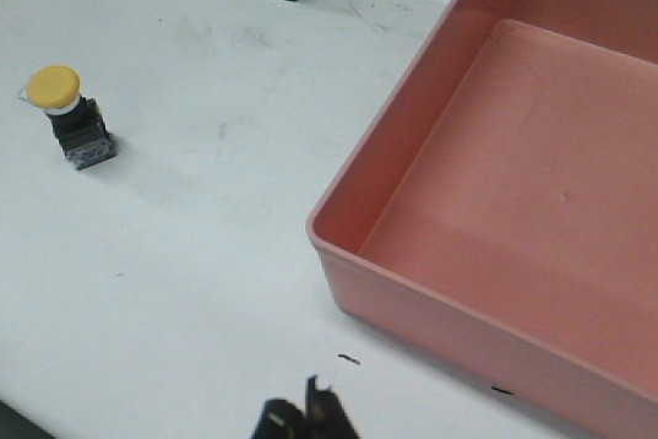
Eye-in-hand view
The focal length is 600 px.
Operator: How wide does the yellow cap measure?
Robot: About 37 millimeters.
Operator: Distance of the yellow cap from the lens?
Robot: About 422 millimeters.
